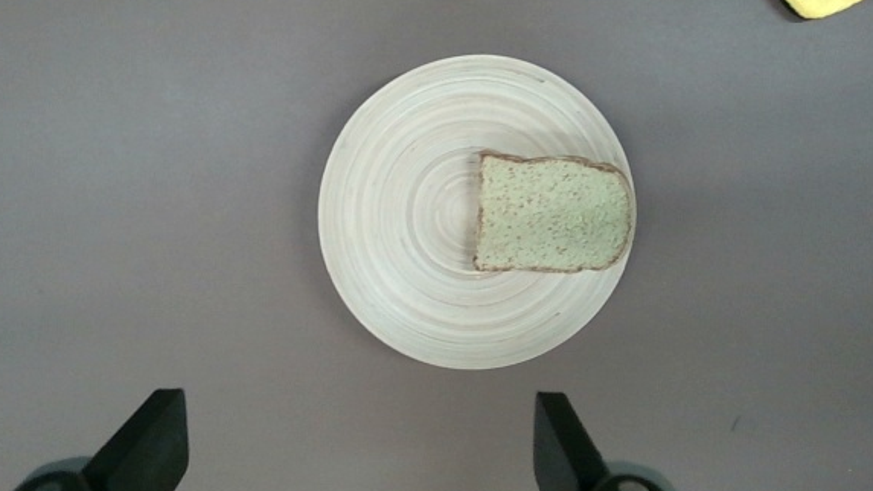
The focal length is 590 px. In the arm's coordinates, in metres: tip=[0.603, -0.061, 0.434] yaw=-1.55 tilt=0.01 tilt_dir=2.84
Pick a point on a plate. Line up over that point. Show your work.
Plate: pixel (409, 214)
Spot straight below the gripper: (389, 224)
Offset right in the picture ≈ 0.020 m
Offset up in the picture ≈ 0.010 m
Picture right, in the arm's axes = (cos(yaw), sin(yaw)) = (cos(-1.55), sin(-1.55)) = (0.021, -1.000)
Picture up, in the arm's axes = (-sin(yaw), cos(yaw)) = (1.000, 0.021)
Move = offset right × picture right + offset up × picture up = 0.020 × (0.021, -1.000) + 0.010 × (1.000, 0.021) = (0.010, -0.020) m
Target = tip + move = (0.603, -0.061) + (0.010, -0.020) = (0.613, -0.081) m
Length of the move = √(0.010² + (-0.020)²) = 0.022 m
Lined up before moving (within 0.02 m)? 0.022 ≥ 0.02, so no
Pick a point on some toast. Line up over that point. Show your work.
Toast: pixel (552, 214)
Spot straight below the gripper: (389, 224)
Offset right in the picture ≈ 0.155 m
Offset up in the picture ≈ 0.010 m
Picture right, in the arm's axes = (cos(yaw), sin(yaw)) = (cos(-1.55), sin(-1.55)) = (0.021, -1.000)
Picture up, in the arm's axes = (-sin(yaw), cos(yaw)) = (1.000, 0.021)
Move = offset right × picture right + offset up × picture up = 0.155 × (0.021, -1.000) + 0.010 × (1.000, 0.021) = (0.013, -0.155) m
Target = tip + move = (0.603, -0.061) + (0.013, -0.155) = (0.616, -0.216) m
Length of the move = √(0.013² + (-0.155)²) = 0.156 m
Lined up before moving (within 0.02 m)? 0.156 ≥ 0.02, so no
